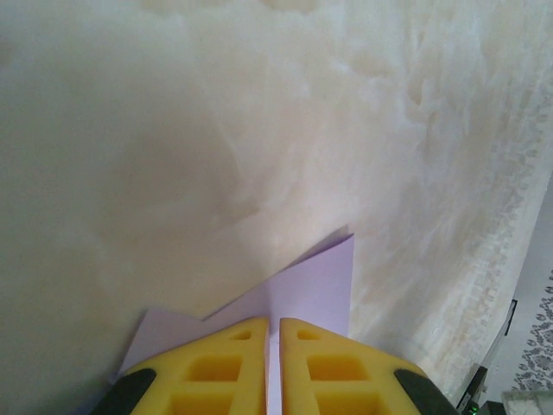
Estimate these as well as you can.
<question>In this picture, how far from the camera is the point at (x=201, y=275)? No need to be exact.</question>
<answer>7 cm</answer>
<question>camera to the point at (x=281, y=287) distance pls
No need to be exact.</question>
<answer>10 cm</answer>
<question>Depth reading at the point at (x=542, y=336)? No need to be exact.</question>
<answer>63 cm</answer>
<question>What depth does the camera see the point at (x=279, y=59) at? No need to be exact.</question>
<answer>7 cm</answer>
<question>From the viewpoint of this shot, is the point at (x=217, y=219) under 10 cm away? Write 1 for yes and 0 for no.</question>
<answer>1</answer>
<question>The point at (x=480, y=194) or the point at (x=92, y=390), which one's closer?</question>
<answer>The point at (x=92, y=390)</answer>
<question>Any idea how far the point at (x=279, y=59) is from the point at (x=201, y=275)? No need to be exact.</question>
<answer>5 cm</answer>
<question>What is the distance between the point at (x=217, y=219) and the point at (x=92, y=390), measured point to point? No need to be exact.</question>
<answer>4 cm</answer>
